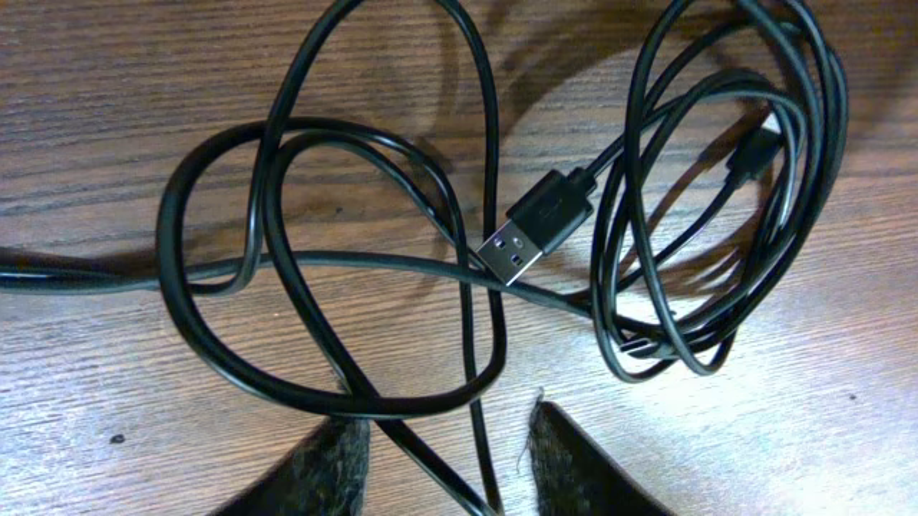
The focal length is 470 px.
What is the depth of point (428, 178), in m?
0.14
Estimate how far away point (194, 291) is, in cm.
12.8
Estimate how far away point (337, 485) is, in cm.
6.5
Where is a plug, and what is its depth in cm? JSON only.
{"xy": [552, 208], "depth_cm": 11.8}
